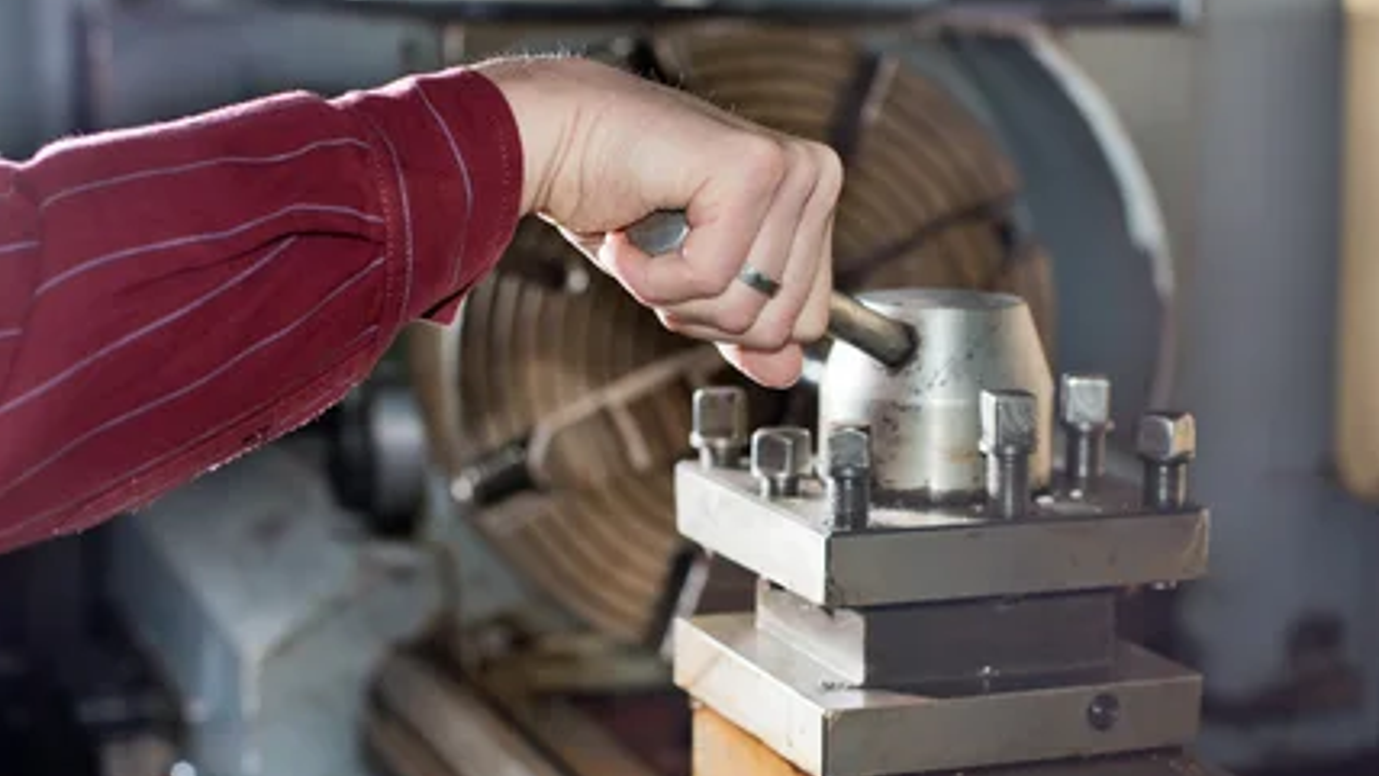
(1) Of the spot at (639, 558) and the hex bolt at (1010, 449), which one is farther from the camera?
Solution: the spot at (639, 558)
(2) Now determine: the spot at (633, 516) or the shirt cuff, which is farther from the camera?
Solution: the spot at (633, 516)
(3) Could you estimate how far the spot at (900, 629) is from the camera (centimetres)?
Solution: approx. 153 centimeters
(4) Give the depth of the metal lever relative to the camera. Answer in centimetres.
Solution: approx. 153 centimeters
(5) The hex bolt at (1010, 449) and the metal lever at (839, 304): distance (centimetres)?
Solution: approx. 10 centimeters
(6) Please verify whether the lens is less than 400 centimeters from the spot at (887, 365). Return a boolean.
Solution: true
